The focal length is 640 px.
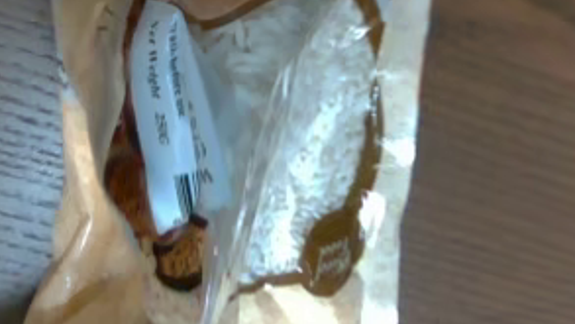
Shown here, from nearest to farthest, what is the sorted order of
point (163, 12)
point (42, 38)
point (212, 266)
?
point (163, 12) → point (212, 266) → point (42, 38)

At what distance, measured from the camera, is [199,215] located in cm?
11.6

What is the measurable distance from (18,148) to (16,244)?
0.092ft

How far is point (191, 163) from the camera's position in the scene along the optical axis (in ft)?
0.362

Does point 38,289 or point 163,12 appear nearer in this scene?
point 163,12

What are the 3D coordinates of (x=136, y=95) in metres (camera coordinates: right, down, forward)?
(-0.025, -0.011, 0.103)

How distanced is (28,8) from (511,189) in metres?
0.136

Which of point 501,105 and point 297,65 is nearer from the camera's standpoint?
point 297,65

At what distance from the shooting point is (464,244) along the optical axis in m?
0.186

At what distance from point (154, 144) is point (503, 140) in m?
0.105

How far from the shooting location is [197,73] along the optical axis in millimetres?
99

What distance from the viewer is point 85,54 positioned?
113mm

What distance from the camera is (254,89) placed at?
0.109 meters

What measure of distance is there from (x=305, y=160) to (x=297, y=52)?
0.147ft

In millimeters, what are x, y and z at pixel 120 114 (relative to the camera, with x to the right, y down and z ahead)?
(-28, -8, 106)

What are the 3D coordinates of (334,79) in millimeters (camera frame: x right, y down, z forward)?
(10, -19, 143)

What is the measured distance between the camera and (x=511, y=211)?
18.4cm

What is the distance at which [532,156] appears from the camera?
178 mm

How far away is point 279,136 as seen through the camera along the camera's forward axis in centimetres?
12.9

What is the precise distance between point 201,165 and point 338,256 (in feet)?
0.247

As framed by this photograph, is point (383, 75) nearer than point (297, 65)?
No

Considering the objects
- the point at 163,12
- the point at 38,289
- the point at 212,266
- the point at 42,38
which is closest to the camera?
the point at 163,12

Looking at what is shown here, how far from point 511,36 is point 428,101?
0.087 feet
